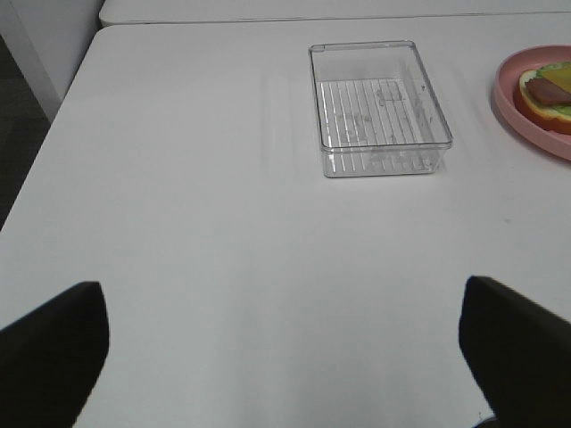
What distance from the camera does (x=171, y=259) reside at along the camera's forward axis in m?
0.415

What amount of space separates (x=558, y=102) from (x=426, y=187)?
0.632 ft

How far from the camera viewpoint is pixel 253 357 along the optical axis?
35.5cm

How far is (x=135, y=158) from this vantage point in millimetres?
503

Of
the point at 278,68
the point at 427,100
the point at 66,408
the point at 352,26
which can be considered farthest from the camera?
the point at 352,26

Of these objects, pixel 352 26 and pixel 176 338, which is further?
pixel 352 26

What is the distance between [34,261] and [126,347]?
134mm

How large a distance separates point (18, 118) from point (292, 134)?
5.192 ft

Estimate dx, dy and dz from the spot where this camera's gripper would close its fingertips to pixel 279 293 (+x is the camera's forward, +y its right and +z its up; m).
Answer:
(0.269, -0.004, -0.056)

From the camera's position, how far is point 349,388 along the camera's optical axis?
0.338 m

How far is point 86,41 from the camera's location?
2.157 feet

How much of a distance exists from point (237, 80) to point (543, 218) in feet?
1.302

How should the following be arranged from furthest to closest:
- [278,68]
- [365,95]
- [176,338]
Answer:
[278,68]
[365,95]
[176,338]

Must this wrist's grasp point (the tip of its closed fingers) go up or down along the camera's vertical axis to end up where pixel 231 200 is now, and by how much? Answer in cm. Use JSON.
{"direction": "up", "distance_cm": 2.6}

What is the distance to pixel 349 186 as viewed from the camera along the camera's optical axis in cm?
47.1

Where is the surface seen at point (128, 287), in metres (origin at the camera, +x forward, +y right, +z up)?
(0.398, -0.139, -0.084)

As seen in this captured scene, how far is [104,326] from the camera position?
119mm

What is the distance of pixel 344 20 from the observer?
2.264 feet

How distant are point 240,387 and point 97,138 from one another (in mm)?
339

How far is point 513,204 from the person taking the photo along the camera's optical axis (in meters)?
0.452

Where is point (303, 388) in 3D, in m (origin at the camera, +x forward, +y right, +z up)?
(0.339, 0.015, -0.148)

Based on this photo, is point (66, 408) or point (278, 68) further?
point (278, 68)

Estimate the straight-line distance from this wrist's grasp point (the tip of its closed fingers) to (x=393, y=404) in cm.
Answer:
25.8

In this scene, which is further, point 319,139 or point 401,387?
point 319,139

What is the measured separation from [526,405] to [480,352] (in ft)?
0.060

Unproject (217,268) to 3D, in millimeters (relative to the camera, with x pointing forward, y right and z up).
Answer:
(408, -62, -69)

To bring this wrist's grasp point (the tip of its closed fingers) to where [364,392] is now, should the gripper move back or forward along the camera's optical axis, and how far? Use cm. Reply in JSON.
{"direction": "forward", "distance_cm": 21.5}
